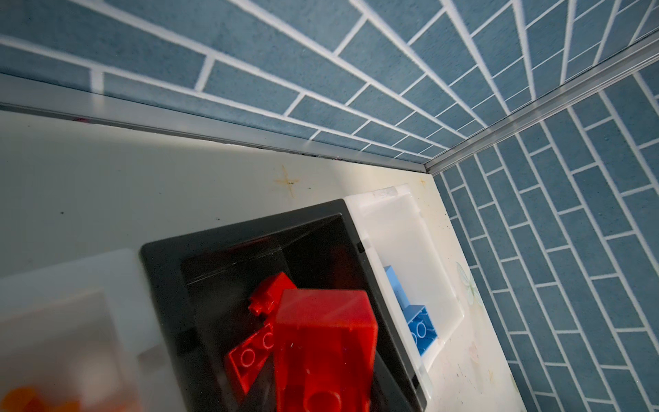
Which way is the red lego @ [245, 358], left or right of the gripper jaws? Reply in plain English. With respect to the fingers, the red lego @ [245, 358] is located on the left.
How big a vertical shift, in the gripper's own frame, aims the gripper at the red lego @ [245, 358] (millimeters)? Reply in plain English. The tool-frame vertical offset from the gripper line to the red lego @ [245, 358] comes out to 48 mm down.
Report the depth value at the red lego @ [245, 358]. [millimeters] Reply in plain English. Seen from the camera, the red lego @ [245, 358] lies at a depth of 143 mm.
